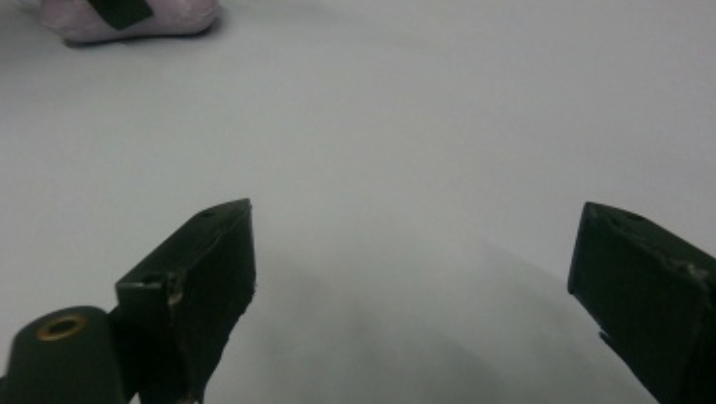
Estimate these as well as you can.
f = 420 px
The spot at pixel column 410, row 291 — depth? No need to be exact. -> 0.14 m
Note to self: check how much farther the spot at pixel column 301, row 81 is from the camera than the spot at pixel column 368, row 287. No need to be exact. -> 0.08 m
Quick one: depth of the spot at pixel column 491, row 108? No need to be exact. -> 0.21 m
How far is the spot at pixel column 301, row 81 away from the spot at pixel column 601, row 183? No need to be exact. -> 0.15 m
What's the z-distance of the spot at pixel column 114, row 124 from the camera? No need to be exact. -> 0.20 m
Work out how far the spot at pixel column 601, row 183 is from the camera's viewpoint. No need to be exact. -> 0.18 m
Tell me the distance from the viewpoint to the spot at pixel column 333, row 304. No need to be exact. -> 0.14 m
